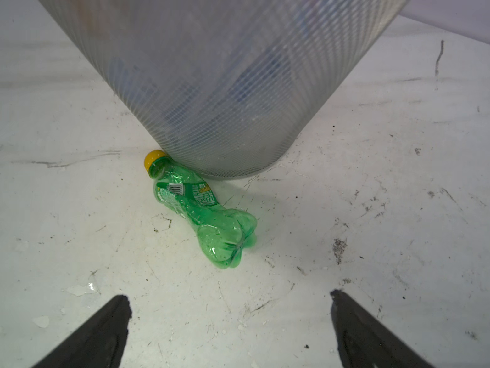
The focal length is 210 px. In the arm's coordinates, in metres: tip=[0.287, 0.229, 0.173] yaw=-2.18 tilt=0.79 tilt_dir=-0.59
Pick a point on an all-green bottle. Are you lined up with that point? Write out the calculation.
All-green bottle: pixel (223, 227)
Where the gripper would land if lowered straight down: (227, 276)
Error right in the image ≈ -0.003 m
Error up in the image ≈ 0.042 m
Image right, in the arm's axes = (cos(yaw), sin(yaw)) = (cos(-2.18), sin(-2.18)) = (-0.572, -0.820)
Image up, in the arm's axes = (-sin(yaw), cos(yaw)) = (0.820, -0.572)
Move = error right × image right + error up × image up = -0.003 × (-0.572, -0.820) + 0.042 × (0.820, -0.572) = (0.036, -0.022) m
New position = tip + move = (0.287, 0.229) + (0.036, -0.022) = (0.323, 0.207) m
Distance to move = √(0.036² + (-0.022)²) = 0.042 m
Lined up (within 0.02 m)? 0.042 ≥ 0.02, so no
